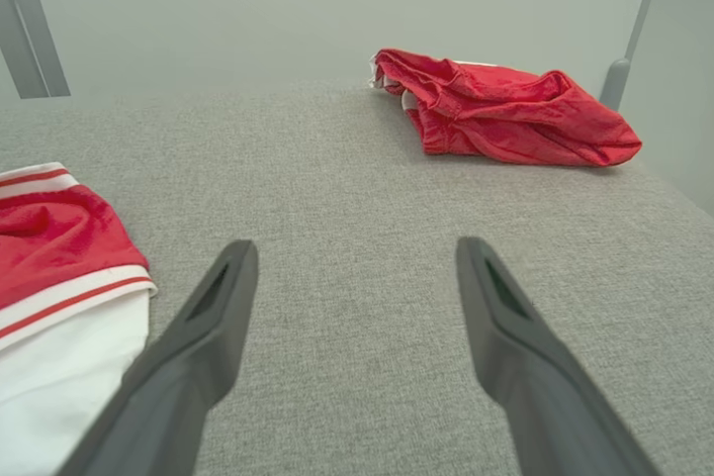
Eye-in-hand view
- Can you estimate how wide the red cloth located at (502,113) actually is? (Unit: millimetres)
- 60 mm.
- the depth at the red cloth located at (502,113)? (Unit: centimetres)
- 31.7 cm.
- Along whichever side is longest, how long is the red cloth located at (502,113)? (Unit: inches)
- 6.4 in.
